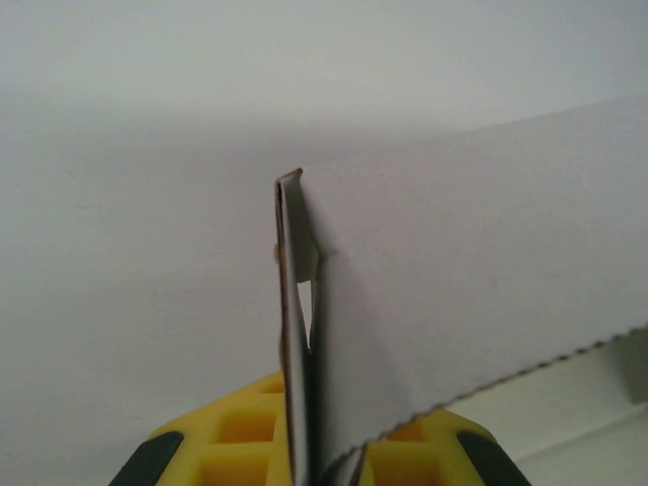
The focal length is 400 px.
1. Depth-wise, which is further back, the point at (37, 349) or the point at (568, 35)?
the point at (568, 35)
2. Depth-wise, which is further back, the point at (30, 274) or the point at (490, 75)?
the point at (490, 75)
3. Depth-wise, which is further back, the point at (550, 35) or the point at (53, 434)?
the point at (550, 35)
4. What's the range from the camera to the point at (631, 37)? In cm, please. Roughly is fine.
49 cm
